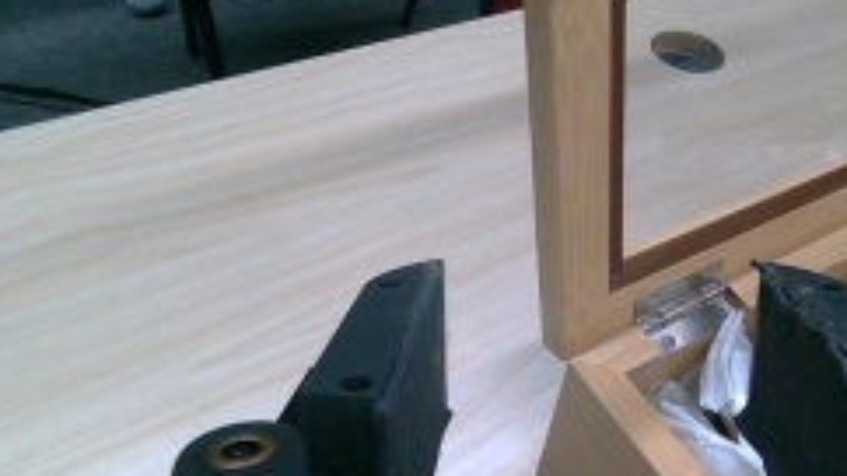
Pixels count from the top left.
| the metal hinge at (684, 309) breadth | 1.9 cm. |
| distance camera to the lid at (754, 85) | 23.6 cm. |
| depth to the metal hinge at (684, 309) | 25.0 cm. |
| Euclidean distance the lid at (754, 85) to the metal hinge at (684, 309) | 7.4 cm. |
